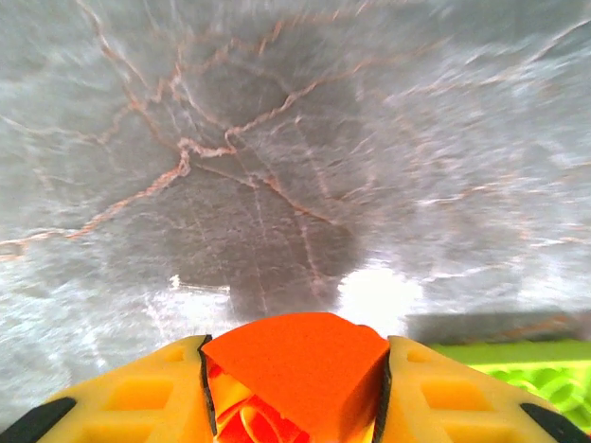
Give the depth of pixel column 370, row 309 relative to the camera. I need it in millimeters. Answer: Around 118 mm
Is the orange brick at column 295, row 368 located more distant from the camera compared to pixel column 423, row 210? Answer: No
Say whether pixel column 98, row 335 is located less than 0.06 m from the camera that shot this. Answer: No
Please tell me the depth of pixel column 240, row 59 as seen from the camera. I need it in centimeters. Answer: Around 8.8 cm
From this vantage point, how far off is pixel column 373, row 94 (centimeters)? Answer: Around 9.4 cm
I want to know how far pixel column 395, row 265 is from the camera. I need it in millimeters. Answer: Around 113 mm
